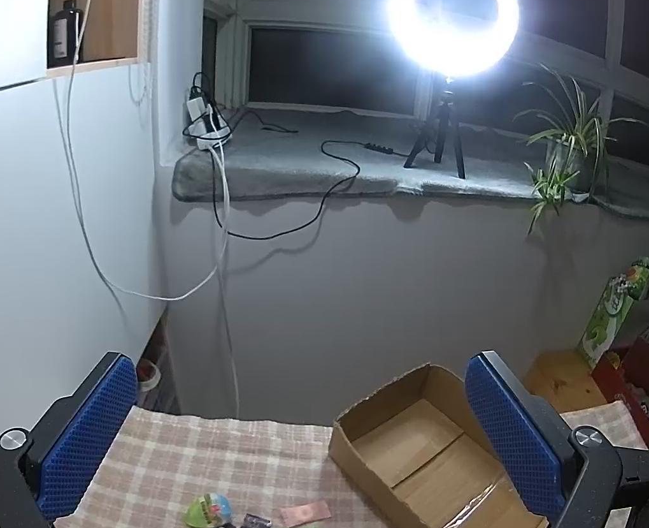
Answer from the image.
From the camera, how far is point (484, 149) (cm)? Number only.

104.4

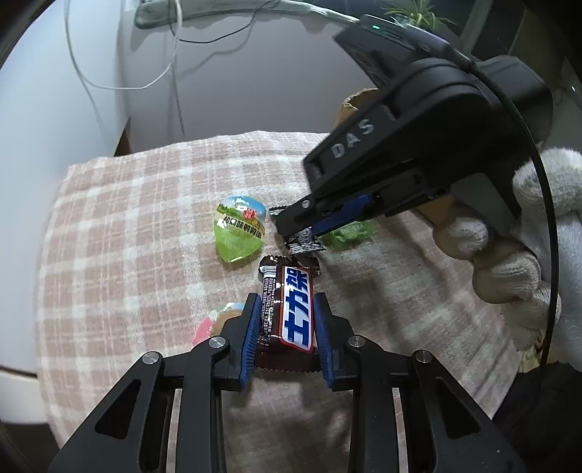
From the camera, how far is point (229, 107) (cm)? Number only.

54.5

